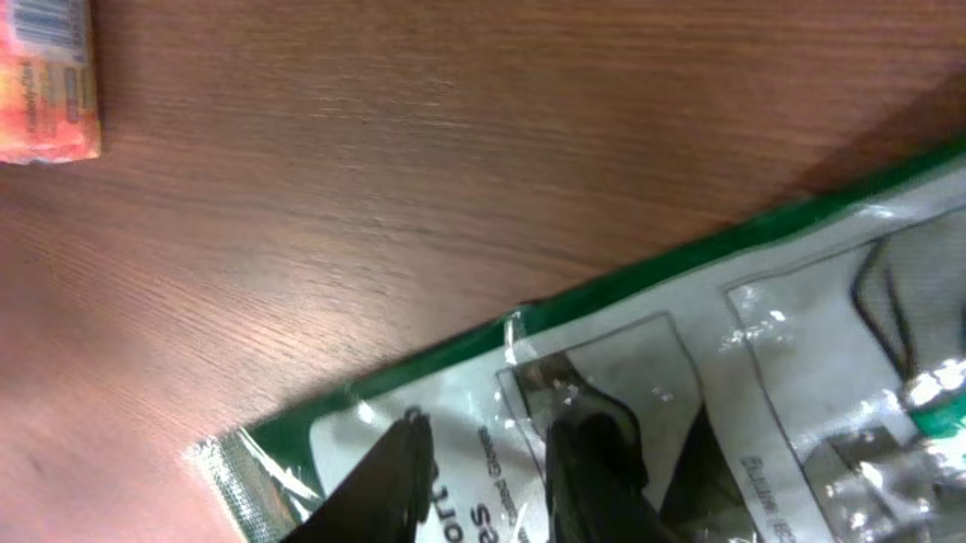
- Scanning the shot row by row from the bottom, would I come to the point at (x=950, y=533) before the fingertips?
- Yes.
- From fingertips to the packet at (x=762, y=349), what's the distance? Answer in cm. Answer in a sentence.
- The packet at (x=762, y=349) sits 5.4 centimeters from the gripper's fingertips.
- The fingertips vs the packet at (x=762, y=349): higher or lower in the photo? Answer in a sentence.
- In the photo, the fingertips appear lower than the packet at (x=762, y=349).
